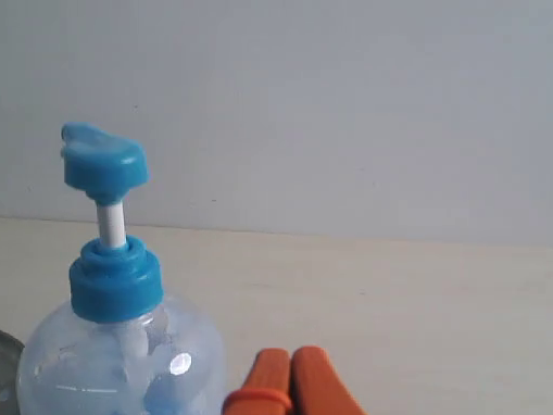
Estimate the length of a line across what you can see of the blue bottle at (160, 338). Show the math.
Physical size ≈ 7.7 cm
Edges: (46, 318), (222, 349)
Size in the image = sqrt((222 - 46)^2 + (349 - 318)^2) = 179 px
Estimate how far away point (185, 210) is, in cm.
73.8
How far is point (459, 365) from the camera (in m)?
0.50
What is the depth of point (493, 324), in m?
0.56
